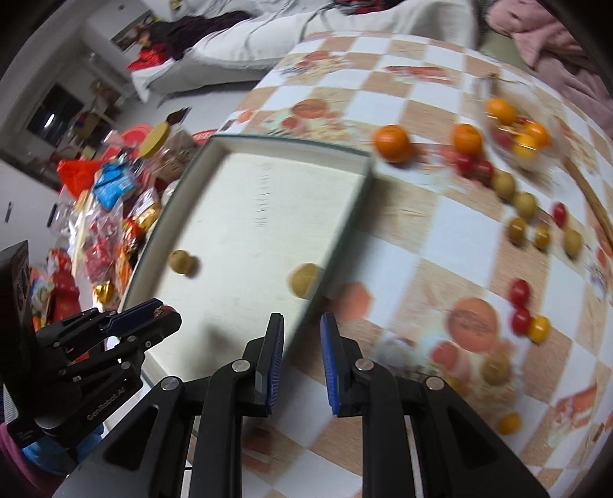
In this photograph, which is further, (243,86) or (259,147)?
(243,86)

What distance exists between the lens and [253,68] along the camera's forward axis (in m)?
0.864

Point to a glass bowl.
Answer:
(517, 130)

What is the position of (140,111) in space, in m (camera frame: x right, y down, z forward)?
(-2.280, -2.120, 2.241)

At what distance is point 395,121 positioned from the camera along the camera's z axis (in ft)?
0.699

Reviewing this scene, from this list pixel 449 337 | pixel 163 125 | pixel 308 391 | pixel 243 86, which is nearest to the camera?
pixel 449 337

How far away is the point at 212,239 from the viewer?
0.795ft

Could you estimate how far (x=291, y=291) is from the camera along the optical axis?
0.197 metres

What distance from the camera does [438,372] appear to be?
5.62 inches

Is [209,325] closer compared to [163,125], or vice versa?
[209,325]

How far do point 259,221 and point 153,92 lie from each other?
2774mm

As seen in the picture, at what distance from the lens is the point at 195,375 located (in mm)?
206

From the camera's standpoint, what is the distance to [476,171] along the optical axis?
0.159 m

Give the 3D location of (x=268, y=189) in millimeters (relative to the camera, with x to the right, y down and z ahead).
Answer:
(-33, -75, 235)

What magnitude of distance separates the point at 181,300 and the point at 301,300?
0.463ft

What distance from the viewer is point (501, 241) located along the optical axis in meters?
0.148

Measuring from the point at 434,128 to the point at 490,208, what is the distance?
0.107 m

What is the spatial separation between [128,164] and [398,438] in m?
0.836
